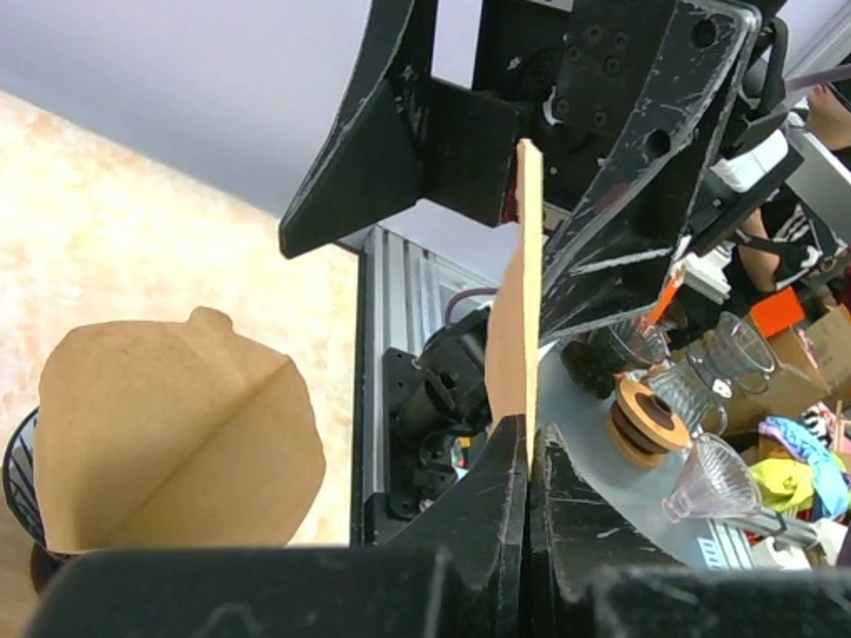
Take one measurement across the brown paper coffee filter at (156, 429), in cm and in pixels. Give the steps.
Real size ≈ 9.6 cm
Opposite edges: (35, 434), (314, 423)
Size in pixels = √((314 - 35)² + (434 - 423)²) = 279 px
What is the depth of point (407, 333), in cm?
73.6
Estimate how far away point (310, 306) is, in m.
0.666
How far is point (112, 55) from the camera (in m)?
0.634
